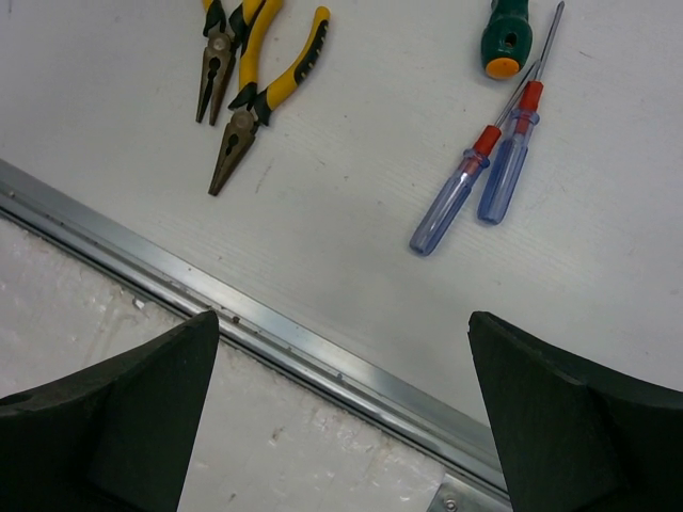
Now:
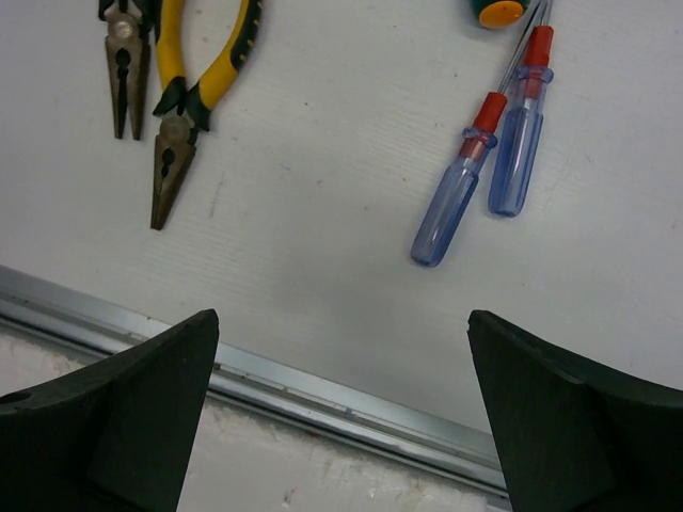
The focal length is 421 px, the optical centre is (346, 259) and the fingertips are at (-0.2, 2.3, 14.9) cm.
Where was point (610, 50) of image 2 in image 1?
[589, 107]
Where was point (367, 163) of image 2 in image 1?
[386, 168]
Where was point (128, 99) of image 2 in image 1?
[212, 94]
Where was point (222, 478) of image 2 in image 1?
[224, 409]
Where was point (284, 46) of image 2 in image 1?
[336, 72]
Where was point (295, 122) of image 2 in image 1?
[334, 129]
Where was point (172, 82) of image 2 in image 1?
[247, 86]
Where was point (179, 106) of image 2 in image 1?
[249, 104]
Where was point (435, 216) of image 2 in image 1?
[433, 215]
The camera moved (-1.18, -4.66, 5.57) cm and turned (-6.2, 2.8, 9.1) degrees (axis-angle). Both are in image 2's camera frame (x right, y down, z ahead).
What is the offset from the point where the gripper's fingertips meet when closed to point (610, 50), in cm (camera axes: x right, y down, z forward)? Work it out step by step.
Match in image 1: (589, 107)
Lens distortion: small
Corrected for the turn = (589, 107) rotated by (6.2, -2.8, -9.1) degrees = (543, 21)
Shift in x = 543 - 610 = -67 px
Pixels from centre = 543 - 346 = 197 px
Depth = (focal length · move right - pixels from centre · move ahead) / shift = (421 · (-1.18) - 197 · 5.57) / (-67) = (-496.78 - 1097.29) / (-67) = -1594.07 / (-67) = 23.8 cm
Right of the camera ≈ 15.1 cm
Down from the camera ≈ -11.9 cm
From the fingertips = (right, down, depth) - fingertips = (15.1, -11.9, 23.8) - (-0.2, 2.3, 14.9) = (15.3, -14.2, 8.9) cm
Between the fingers? no
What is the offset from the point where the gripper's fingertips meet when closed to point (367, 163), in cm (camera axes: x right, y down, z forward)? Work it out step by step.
Match in image 1: (386, 168)
Lens distortion: small
Corrected for the turn = (386, 168) rotated by (6.2, -2.8, -9.1) degrees = (347, 116)
Shift in y = 116 - 163 = -47 px
Pixels from centre = 116 - 259 = -143 px
Depth = (focal length · move down - pixels from centre · move ahead) / shift = (421 · (-4.66) - (-143) · 5.57) / (-47) = (-1961.86 - (-796.51)) / (-47) = -1165.35 / (-47) = 24.8 cm
Right of the camera = (x - centre x) · depth / focal length = (367 - 346) · 24.8 / 421 = 1.2 cm
Down from the camera = (y - centre y) · depth / focal length = (163 - 259) · 24.8 / 421 = -5.7 cm
From the fingertips = (right, down, depth) - fingertips = (1.2, -5.7, 24.8) - (-0.2, 2.3, 14.9) = (1.4, -8.0, 9.9) cm
Between the fingers? no
